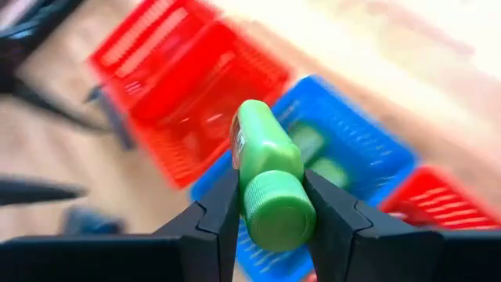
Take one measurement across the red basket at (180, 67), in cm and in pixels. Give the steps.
True span ~ 15.2 cm
Opposite edges: (131, 128), (234, 27)
Apparent span = sqrt((234 - 131)**2 + (128 - 27)**2) = 144 px
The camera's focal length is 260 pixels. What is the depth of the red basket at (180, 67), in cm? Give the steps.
Distance = focal length * true span / apparent span = 260 * 15.2 / 144 = 27.4 cm
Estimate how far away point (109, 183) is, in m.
0.328
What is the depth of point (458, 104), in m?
0.238
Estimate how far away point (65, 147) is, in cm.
36.8
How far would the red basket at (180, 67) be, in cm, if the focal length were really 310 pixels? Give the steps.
Distance = focal length * true span / apparent span = 310 * 15.2 / 144 = 32.7 cm
